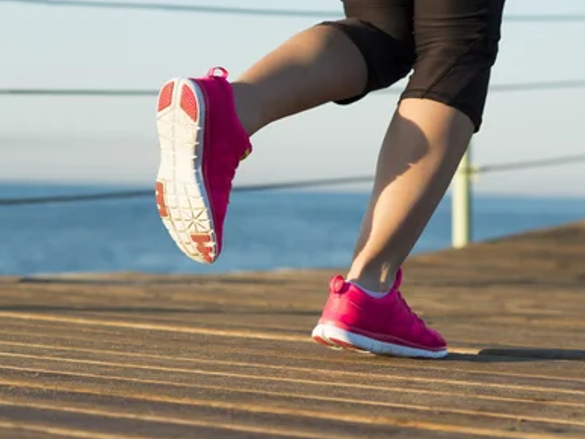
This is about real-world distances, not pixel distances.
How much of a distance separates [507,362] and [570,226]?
422cm

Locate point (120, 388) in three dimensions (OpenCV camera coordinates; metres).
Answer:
(-0.15, 0.15, 2.12)

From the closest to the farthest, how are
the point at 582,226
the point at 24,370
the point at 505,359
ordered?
the point at 24,370 < the point at 505,359 < the point at 582,226

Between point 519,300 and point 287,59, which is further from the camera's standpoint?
point 519,300

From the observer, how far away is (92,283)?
4.55 metres

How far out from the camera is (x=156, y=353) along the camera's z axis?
2619 millimetres

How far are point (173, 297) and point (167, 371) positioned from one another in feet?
5.80

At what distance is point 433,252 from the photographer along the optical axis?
238 inches

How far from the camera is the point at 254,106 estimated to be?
2.50m

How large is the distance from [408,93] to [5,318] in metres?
0.90

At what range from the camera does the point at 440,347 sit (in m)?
2.70

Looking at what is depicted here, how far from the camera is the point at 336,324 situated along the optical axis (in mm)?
2582

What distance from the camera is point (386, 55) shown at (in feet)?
8.65

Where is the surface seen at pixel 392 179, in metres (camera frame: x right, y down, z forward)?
(0.11, -0.04, 2.57)

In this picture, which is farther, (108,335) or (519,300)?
(519,300)

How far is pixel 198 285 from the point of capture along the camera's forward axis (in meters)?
4.58

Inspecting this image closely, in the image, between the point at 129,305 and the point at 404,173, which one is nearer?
the point at 404,173

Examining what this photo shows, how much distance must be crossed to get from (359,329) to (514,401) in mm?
455

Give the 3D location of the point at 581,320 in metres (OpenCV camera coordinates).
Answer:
(0.45, 0.16, 3.70)

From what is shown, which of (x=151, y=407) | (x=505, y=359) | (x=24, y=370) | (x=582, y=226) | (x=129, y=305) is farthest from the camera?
(x=582, y=226)

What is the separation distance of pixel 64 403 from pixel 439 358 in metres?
0.84

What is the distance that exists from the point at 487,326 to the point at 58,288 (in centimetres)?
109

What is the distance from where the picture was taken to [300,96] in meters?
2.55
